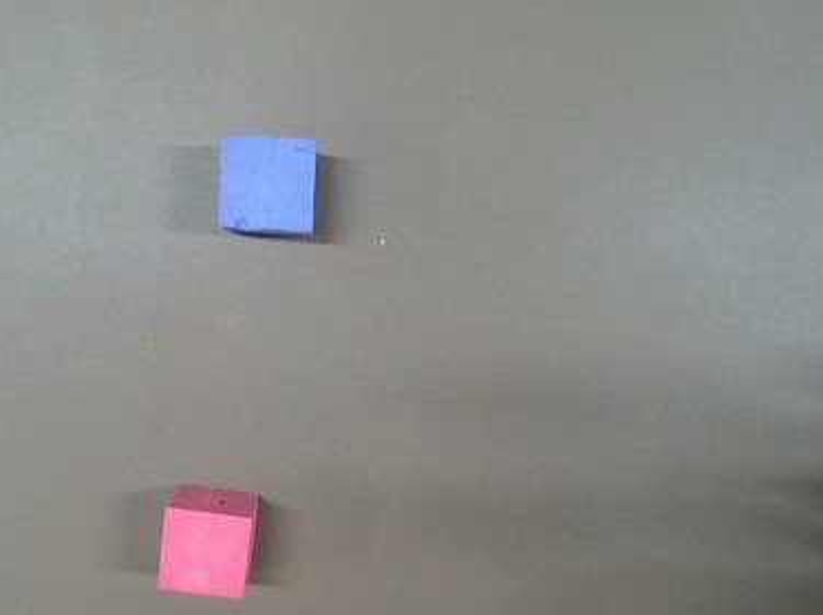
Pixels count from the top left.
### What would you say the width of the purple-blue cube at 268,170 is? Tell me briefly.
The purple-blue cube at 268,170 measures 6.1 cm across.

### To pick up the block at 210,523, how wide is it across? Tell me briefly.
Side to side, the width of the block at 210,523 is about 6.0 cm.

